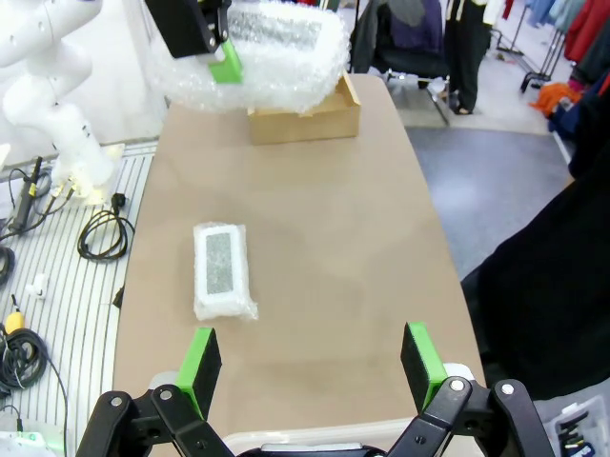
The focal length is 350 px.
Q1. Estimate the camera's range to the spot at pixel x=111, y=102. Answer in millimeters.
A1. 1742

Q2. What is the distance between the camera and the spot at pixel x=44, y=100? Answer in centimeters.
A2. 59.8

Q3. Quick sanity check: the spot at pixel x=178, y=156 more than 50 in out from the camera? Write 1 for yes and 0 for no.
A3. 0

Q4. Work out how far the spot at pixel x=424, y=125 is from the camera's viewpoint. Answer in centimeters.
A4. 221.1

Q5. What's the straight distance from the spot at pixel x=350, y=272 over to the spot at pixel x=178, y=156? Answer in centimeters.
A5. 46.6

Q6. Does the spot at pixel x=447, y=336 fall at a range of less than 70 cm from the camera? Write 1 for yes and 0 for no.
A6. 1

